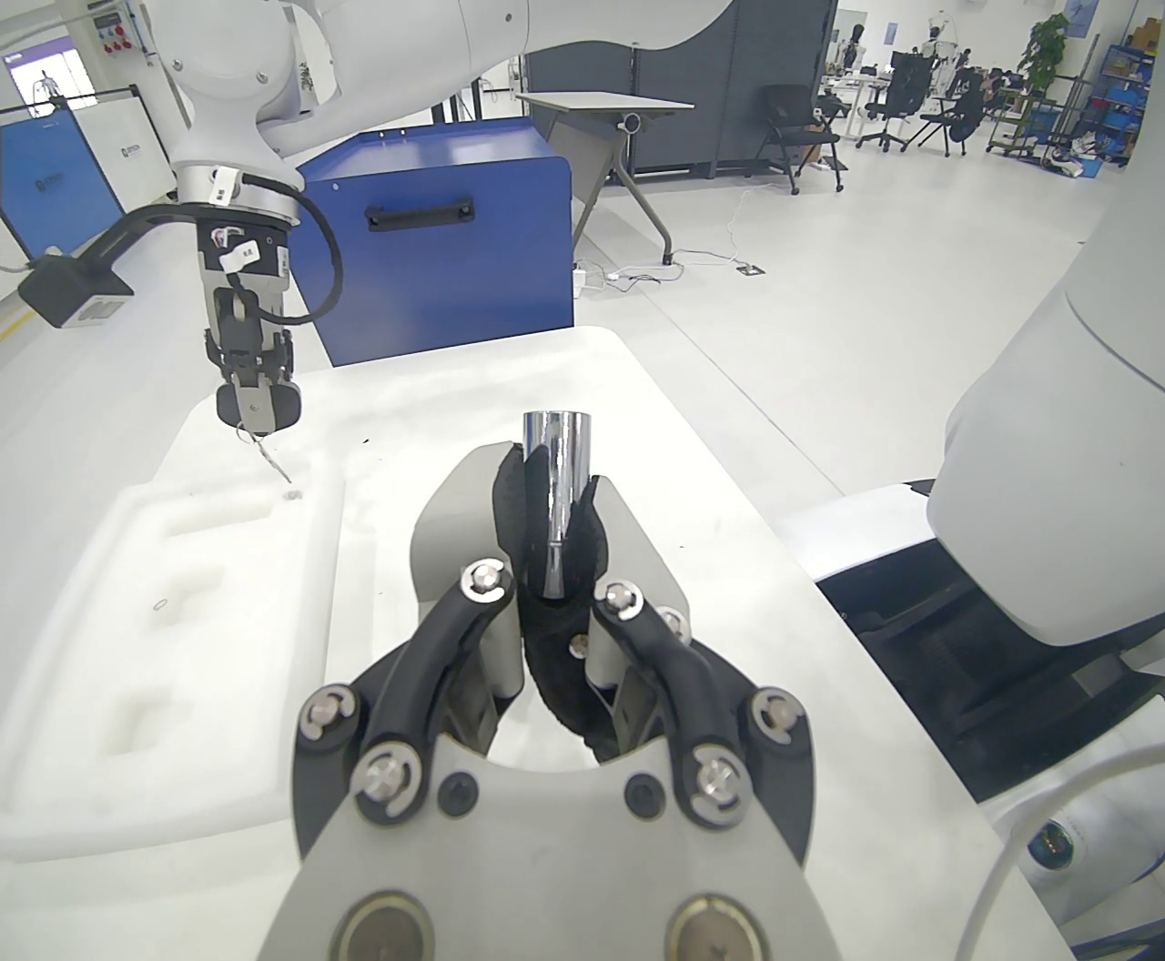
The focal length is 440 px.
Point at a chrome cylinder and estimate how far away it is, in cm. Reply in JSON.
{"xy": [556, 439], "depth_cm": 12.3}
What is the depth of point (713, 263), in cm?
252.6
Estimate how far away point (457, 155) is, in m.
0.628
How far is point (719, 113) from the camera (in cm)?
357.3
